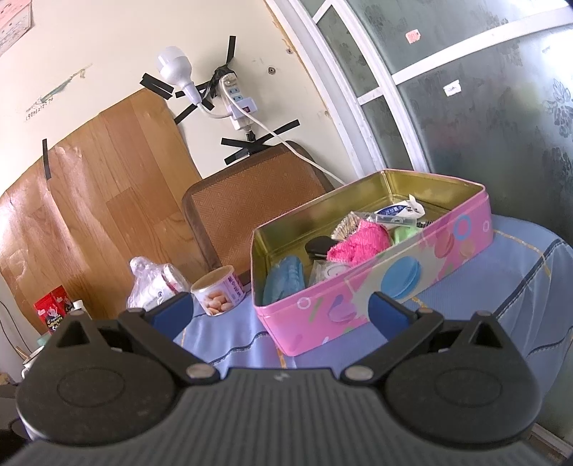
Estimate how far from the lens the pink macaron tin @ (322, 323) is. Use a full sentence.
The range from the camera to the pink macaron tin @ (322, 323) is 24.8 cm.
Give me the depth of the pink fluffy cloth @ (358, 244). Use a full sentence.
Measured from the camera, the pink fluffy cloth @ (358, 244) is 31.8 cm away.
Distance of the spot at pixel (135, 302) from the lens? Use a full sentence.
From where the picture was taken, the spot at pixel (135, 302) is about 54.8 cm away.
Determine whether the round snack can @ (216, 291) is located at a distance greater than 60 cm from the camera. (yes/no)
No.
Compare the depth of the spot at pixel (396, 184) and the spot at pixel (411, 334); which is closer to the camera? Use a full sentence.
For the spot at pixel (396, 184) versus the spot at pixel (411, 334), closer to the camera is the spot at pixel (411, 334).
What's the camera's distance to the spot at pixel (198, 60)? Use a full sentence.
As far as I can tell, the spot at pixel (198, 60) is 60.4 cm from the camera.
